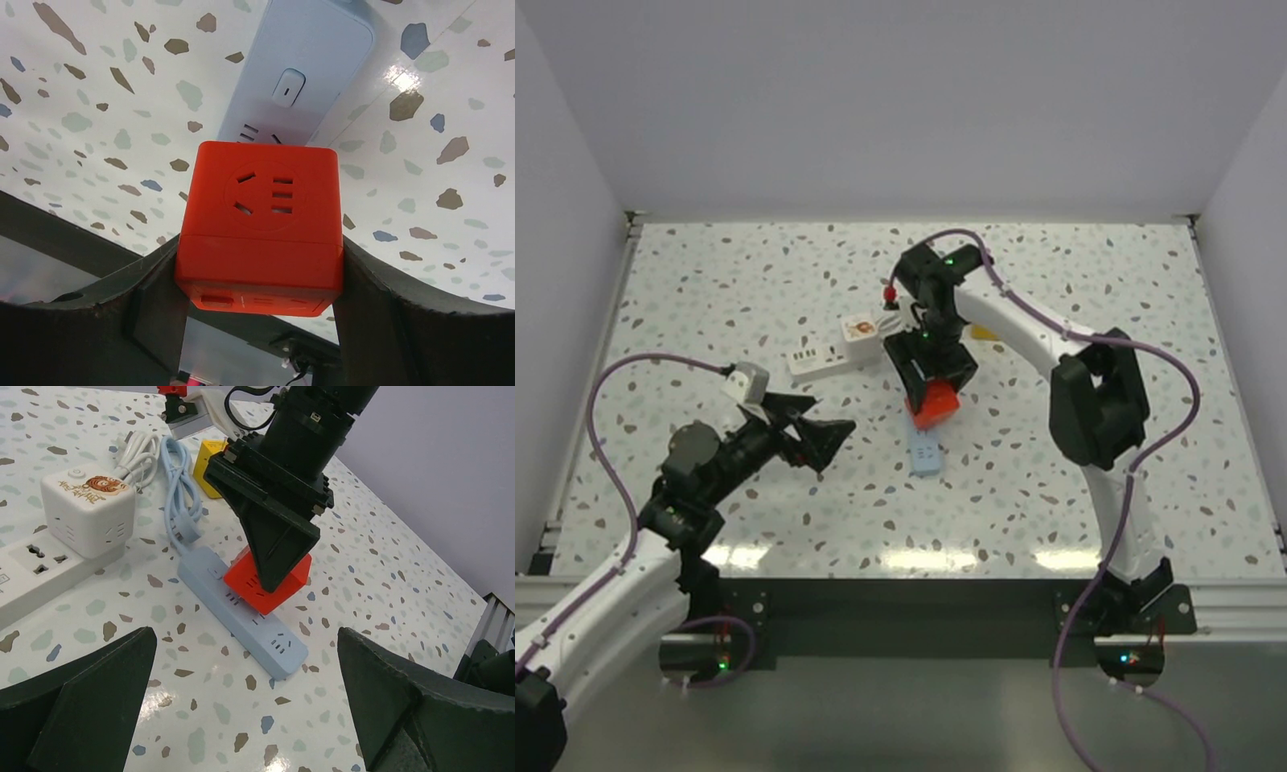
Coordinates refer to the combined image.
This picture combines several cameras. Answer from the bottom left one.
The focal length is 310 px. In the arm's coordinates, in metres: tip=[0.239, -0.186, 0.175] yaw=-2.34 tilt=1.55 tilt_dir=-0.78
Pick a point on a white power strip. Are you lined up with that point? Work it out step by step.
White power strip: pixel (31, 575)
Going straight down, the gripper lands at: (173, 729)
Offset right in the image ≈ -0.142 m
Offset up in the image ≈ 0.096 m
Image right, in the arm's axes = (cos(yaw), sin(yaw)) = (cos(-2.34), sin(-2.34)) = (-0.696, -0.718)
Image up, in the arm's axes = (-sin(yaw), cos(yaw)) = (0.718, -0.696)
Move = offset right * image right + offset up * image up = -0.142 * (-0.696, -0.718) + 0.096 * (0.718, -0.696) = (0.168, 0.035) m
Goal = tip + move = (0.239, -0.186) + (0.168, 0.035) = (0.407, -0.151) m
Length of the move = sqrt(0.168^2 + 0.035^2) = 0.172 m
Lined up (within 0.02 m)? 0.172 >= 0.02, so no
